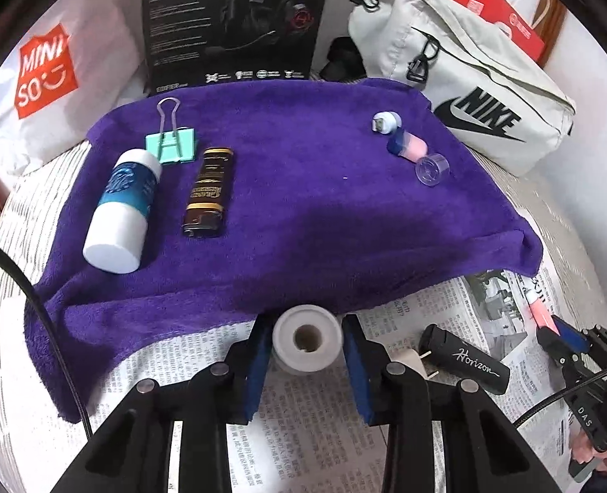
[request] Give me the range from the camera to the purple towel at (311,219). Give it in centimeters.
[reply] 16.0 cm, roughly.
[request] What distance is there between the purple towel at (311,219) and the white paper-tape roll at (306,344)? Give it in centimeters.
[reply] Roughly 8.1 cm in a straight line.
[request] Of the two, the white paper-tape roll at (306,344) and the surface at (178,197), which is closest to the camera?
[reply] The white paper-tape roll at (306,344) is closer to the camera.
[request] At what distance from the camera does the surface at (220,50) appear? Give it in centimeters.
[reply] 21.6 cm.
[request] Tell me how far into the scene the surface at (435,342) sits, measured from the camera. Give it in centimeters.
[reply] I'd say 12.0 cm.
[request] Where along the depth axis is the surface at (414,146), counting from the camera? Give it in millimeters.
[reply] Its depth is about 203 mm.
